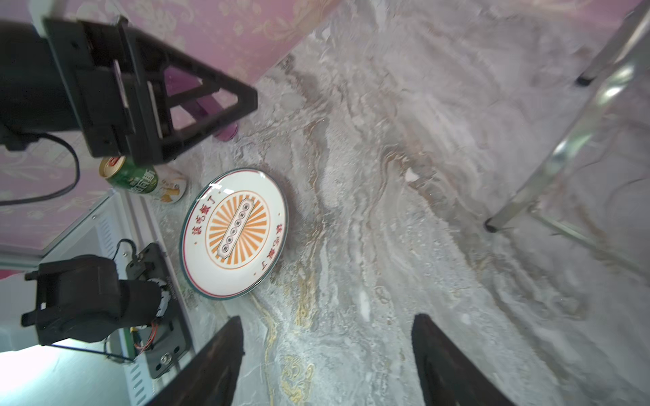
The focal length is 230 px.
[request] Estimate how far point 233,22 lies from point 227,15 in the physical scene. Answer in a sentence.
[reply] The 3D distance between point 227,15 and point 233,22 comes to 1.6 cm.
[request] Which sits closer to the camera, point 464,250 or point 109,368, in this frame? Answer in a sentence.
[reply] Of the two, point 464,250 and point 109,368, the one nearest the camera is point 464,250.
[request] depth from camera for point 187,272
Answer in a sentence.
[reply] Point 187,272 sits 36.5 cm from the camera.
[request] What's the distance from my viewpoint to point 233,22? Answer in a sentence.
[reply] From where the picture was taken, point 233,22 is about 47.5 cm away.
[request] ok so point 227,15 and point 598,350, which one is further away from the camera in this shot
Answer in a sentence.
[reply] Of point 227,15 and point 598,350, the one farther from the camera is point 227,15.
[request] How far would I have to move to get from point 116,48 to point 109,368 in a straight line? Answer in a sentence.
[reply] Point 116,48 and point 109,368 are 47.8 cm apart.
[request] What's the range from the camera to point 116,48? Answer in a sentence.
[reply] Point 116,48 appears at a camera distance of 12.7 cm.
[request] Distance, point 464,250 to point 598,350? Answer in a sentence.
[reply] The Euclidean distance from point 464,250 to point 598,350 measures 13.8 cm.
